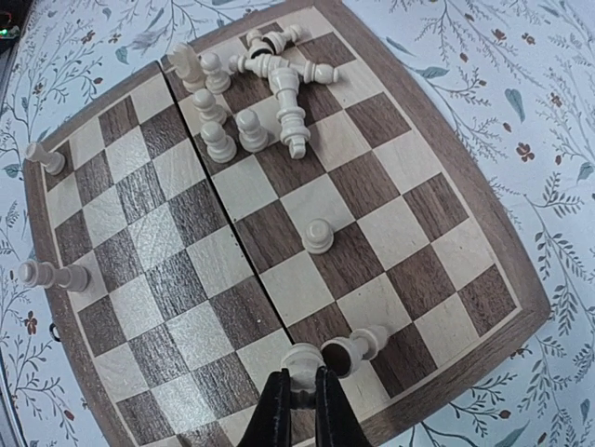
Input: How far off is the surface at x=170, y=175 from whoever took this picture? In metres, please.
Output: 0.175 m
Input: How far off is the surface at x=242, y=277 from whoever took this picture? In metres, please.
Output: 0.160 m
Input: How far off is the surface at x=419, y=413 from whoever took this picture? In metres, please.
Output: 0.139 m
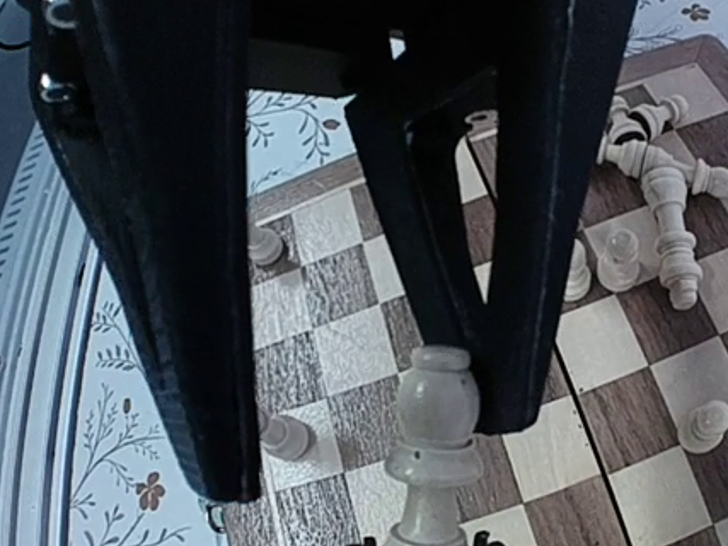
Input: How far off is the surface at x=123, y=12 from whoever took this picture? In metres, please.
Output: 0.048 m
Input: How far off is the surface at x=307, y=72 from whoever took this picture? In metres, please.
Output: 0.114 m
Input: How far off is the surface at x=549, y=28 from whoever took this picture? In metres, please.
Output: 0.076 m
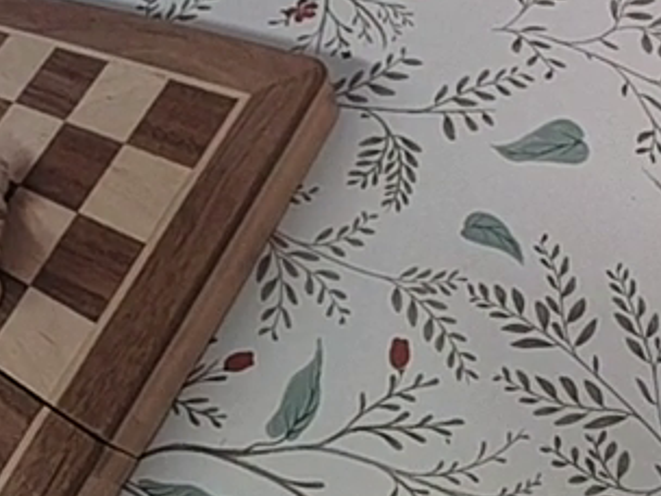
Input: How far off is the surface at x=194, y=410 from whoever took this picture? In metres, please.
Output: 0.227 m
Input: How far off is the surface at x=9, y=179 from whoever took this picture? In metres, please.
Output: 0.251 m
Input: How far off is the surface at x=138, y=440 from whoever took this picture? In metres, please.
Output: 0.216 m
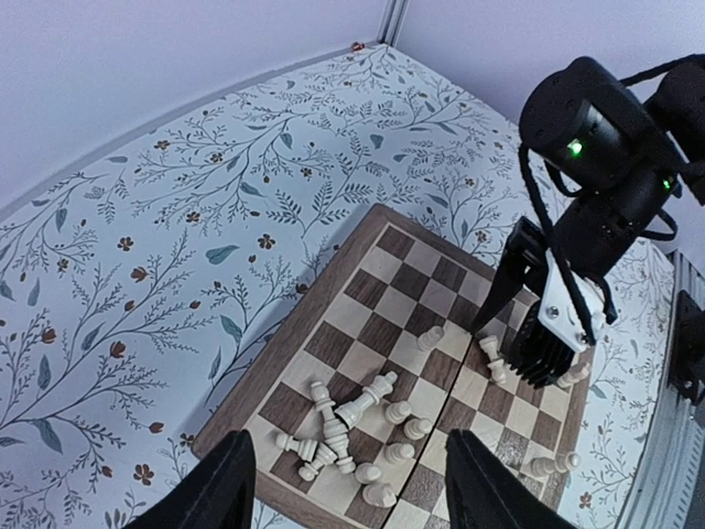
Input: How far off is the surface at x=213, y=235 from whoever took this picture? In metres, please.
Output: 0.348 m
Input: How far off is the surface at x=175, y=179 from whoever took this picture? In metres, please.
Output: 0.376 m
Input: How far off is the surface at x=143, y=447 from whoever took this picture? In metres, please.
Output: 0.233 m
